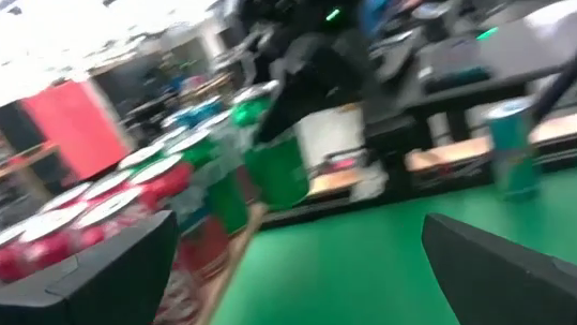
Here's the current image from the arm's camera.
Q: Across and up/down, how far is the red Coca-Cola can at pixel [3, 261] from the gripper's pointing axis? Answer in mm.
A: left by 251 mm and down by 131 mm
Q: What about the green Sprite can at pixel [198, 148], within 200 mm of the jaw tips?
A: no
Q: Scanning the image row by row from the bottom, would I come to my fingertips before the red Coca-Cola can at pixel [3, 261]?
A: no
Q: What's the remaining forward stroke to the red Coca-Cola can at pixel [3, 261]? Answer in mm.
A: ~165 mm
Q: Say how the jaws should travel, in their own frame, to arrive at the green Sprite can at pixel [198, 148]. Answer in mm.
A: left by 88 mm, down by 55 mm and forward by 263 mm
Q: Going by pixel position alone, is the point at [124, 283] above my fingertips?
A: no
